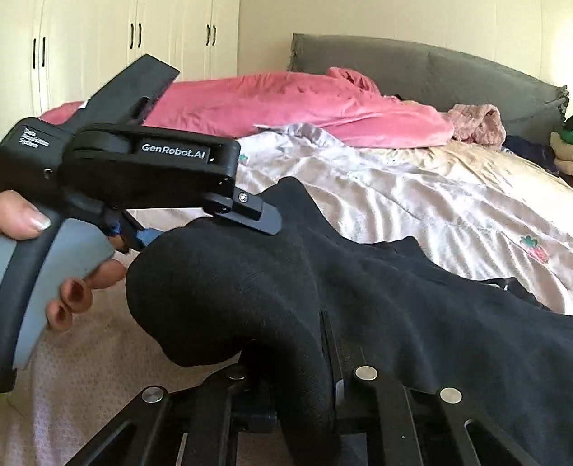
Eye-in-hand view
pixel (166, 375) or pixel (535, 192) farther away = Pixel (535, 192)
camera distance difference pixel (171, 27) vs pixel (342, 154) = 111.9 centimeters
camera depth of pixel (487, 303) = 18.6 centimeters
measured depth of pixel (509, 250) = 28.6 centimeters
